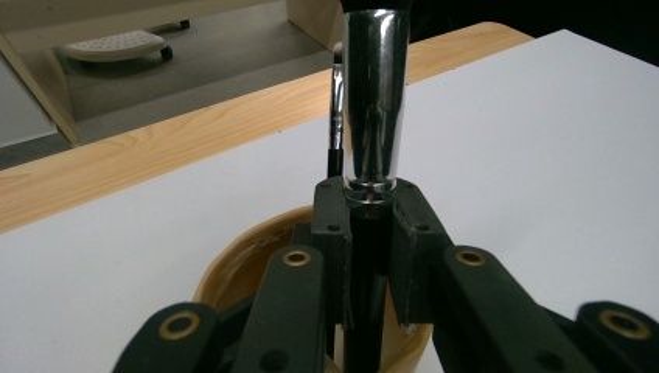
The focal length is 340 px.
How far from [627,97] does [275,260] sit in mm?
402

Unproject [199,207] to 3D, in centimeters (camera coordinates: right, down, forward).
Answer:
(-8.7, 1.4, 22.5)

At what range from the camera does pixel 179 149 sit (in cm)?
29.1

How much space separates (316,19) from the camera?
1.664 m

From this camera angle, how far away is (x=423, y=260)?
0.078m

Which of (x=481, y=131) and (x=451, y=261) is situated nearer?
(x=451, y=261)

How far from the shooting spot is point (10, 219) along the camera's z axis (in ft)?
0.783

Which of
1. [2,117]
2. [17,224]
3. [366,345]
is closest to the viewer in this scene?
[366,345]

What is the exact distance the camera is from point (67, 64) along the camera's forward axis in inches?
61.48

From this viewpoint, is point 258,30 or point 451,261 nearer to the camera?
point 451,261

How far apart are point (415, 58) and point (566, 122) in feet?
0.598

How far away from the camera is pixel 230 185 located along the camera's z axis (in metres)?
0.238

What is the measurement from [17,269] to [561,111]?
423 mm

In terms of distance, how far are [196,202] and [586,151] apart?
30.1 centimetres

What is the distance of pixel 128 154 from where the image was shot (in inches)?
11.31

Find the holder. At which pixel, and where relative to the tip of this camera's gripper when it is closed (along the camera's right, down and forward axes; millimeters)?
(240, 257), offset (-38, 15, -9)

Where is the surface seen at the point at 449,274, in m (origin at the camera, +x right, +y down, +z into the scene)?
(0.024, 0.018, 0.068)

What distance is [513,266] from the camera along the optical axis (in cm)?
19.8
